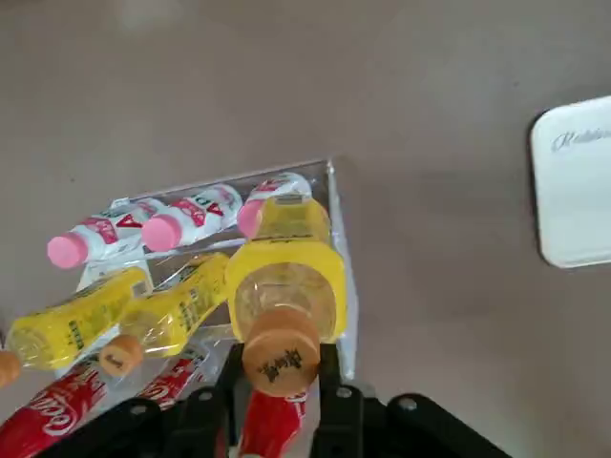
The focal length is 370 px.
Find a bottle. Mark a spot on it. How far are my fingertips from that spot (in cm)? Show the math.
Where the fingertips would meet: pixel (286, 360), depth ≈ 15.6 cm
Bottle: pixel (206, 214), depth ≈ 45.9 cm
Ahead = object depth - fingertip depth = 45.9 - 15.6 = 30.3 cm
Right of the fingertips ≈ -11.6 cm
Down from the fingertips ≈ -7.5 cm
Distance = √(ahead² + right² + down²) = √(30.3² + (-11.6)² + (-7.5)²) = 33.3 cm
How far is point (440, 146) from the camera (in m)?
0.520
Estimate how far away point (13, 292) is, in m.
0.702
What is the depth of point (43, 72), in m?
0.591
